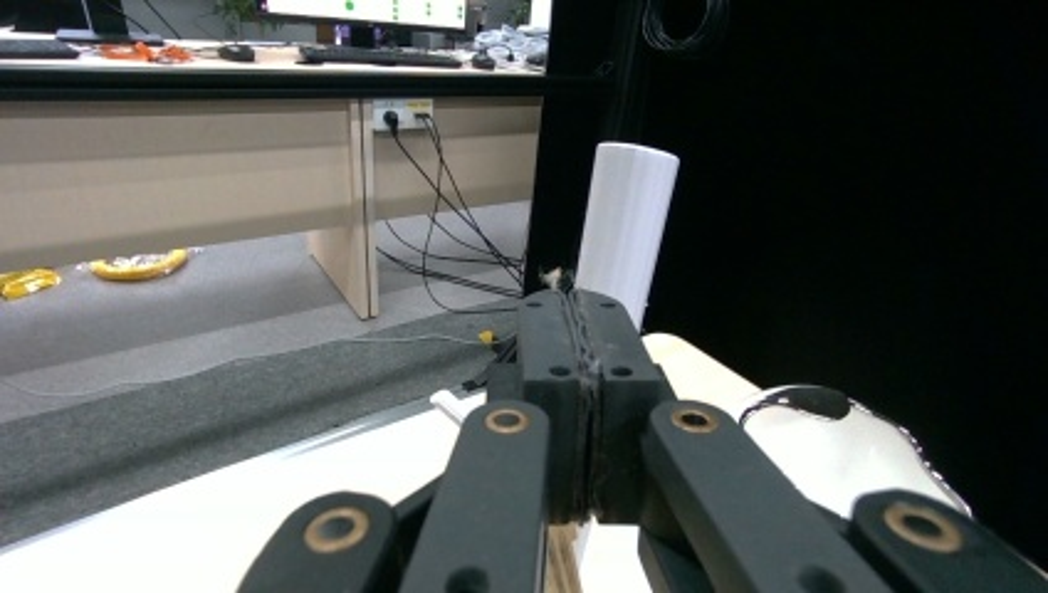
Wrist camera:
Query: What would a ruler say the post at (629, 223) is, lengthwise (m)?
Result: ~0.034 m
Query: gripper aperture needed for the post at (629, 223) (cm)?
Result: ~1.9 cm
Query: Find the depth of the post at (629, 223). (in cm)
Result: ~12.5 cm
